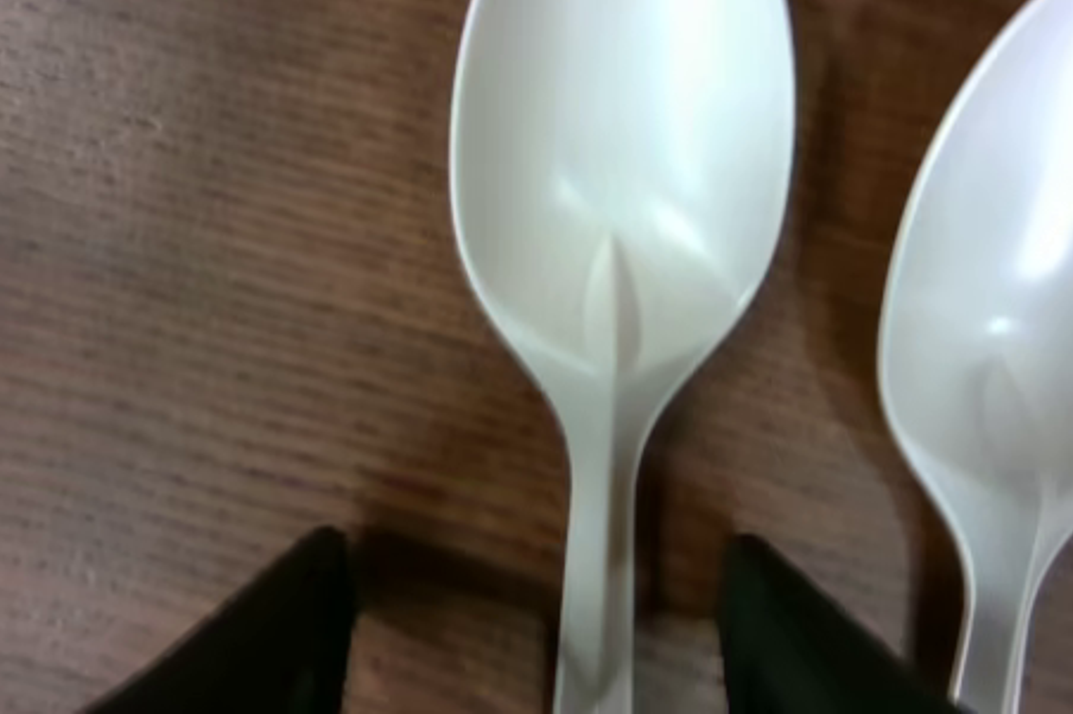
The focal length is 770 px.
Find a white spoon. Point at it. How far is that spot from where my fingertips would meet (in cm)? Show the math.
Where the fingertips would meet: pixel (532, 567), depth ≈ 9.5 cm
White spoon: pixel (623, 100), depth ≈ 8.5 cm
Ahead = object depth − fingertip depth = 8.5 − 9.5 = -1.0 cm
Right of the fingertips ≈ 1.0 cm
Down from the fingertips ≈ -5.5 cm
Distance = √(ahead² + right² + down²) = √((-1.0)² + 1.0² + (-5.5)²) = 5.7 cm
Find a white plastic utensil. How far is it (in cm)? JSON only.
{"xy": [1067, 262], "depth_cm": 8.2}
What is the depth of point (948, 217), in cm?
8.1
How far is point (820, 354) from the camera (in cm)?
9.5
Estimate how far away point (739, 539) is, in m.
0.089
